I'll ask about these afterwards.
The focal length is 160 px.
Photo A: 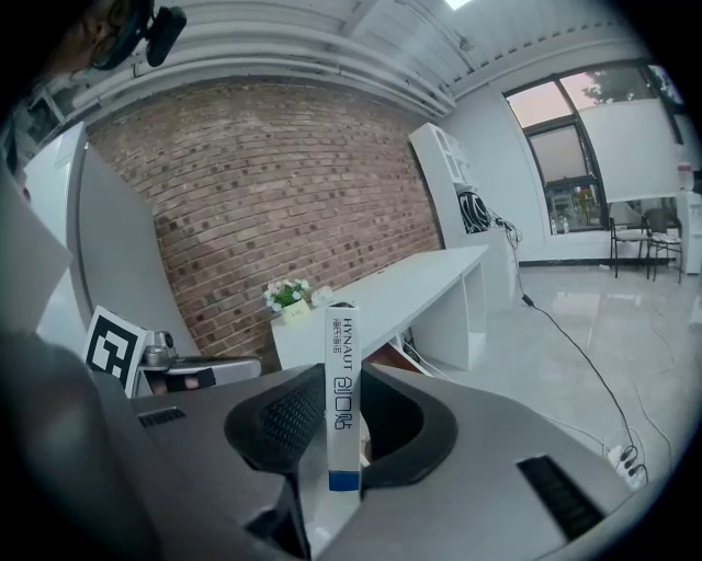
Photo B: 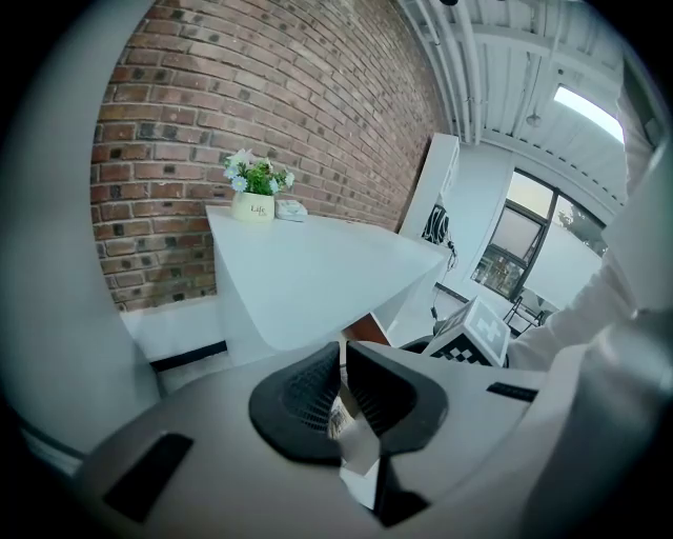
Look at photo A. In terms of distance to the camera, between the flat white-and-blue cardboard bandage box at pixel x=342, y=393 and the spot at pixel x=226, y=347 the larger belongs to the spot at pixel x=226, y=347.
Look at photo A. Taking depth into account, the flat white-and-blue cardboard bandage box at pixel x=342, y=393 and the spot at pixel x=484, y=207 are 1784 mm apart.
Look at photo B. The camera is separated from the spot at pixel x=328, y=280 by 245 mm.
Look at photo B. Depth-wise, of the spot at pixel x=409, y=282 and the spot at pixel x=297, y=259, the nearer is the spot at pixel x=297, y=259.
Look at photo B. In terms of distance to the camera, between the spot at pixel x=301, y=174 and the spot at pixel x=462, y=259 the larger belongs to the spot at pixel x=462, y=259.
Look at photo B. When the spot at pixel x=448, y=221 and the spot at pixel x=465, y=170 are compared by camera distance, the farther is the spot at pixel x=465, y=170.
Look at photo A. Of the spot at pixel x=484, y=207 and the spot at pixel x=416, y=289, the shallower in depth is the spot at pixel x=416, y=289.
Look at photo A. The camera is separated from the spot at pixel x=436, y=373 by 968 mm.
